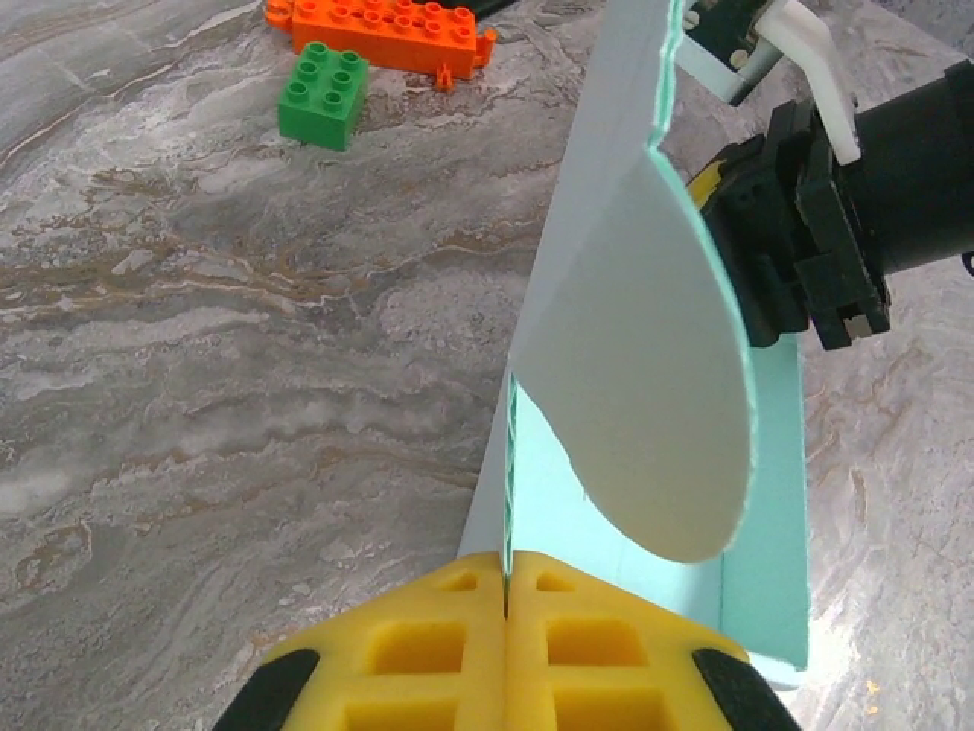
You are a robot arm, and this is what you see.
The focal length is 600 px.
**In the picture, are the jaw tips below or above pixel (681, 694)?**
above

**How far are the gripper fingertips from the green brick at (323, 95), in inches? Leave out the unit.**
10

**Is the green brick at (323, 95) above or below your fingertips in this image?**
above

